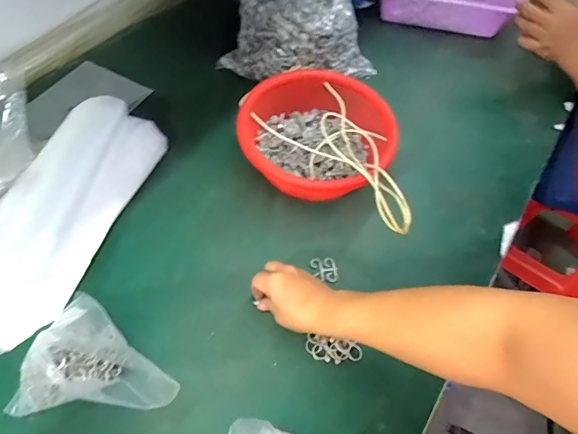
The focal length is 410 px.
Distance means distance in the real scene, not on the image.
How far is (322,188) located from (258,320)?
0.617 ft

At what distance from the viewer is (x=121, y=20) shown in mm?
816

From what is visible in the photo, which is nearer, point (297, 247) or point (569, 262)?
point (297, 247)

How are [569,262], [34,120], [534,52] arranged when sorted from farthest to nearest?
[569,262] → [534,52] → [34,120]

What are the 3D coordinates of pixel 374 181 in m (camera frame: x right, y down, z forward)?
(0.108, -0.045, 0.512)

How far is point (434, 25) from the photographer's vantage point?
807 millimetres

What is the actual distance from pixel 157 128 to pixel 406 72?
1.500 feet

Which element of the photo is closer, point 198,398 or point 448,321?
point 448,321

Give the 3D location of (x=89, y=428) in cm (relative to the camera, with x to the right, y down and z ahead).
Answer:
(-21.6, 22.8, 44.0)

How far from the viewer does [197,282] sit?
52.5cm

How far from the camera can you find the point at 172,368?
18.71 inches

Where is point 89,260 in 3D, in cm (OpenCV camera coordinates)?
(-25.8, 5.7, 52.7)

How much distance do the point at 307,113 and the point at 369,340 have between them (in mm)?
410

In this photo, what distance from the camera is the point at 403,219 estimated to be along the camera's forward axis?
0.45m

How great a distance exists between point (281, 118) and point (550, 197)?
66.1 cm

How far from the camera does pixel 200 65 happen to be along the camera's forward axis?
0.75 metres

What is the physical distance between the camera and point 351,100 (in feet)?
2.06

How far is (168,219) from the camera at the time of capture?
0.56 metres

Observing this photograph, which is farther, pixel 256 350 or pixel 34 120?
pixel 34 120

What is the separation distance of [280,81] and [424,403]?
0.48 meters

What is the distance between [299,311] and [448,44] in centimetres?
61.7

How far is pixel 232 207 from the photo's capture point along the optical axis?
0.57 m

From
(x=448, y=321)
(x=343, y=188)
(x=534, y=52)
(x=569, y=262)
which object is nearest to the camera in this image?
(x=448, y=321)
